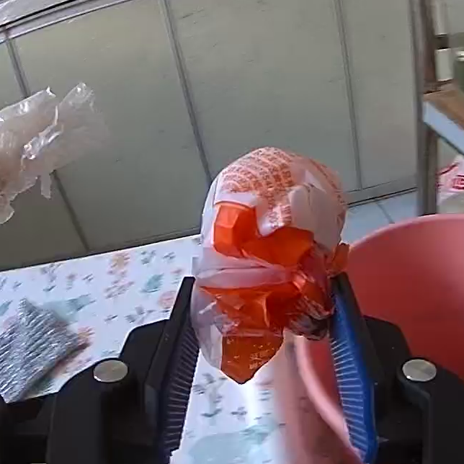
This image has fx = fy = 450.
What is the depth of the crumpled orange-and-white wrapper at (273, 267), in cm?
11.6
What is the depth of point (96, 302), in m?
0.385
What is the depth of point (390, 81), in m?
1.082
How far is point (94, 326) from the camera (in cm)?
36.0
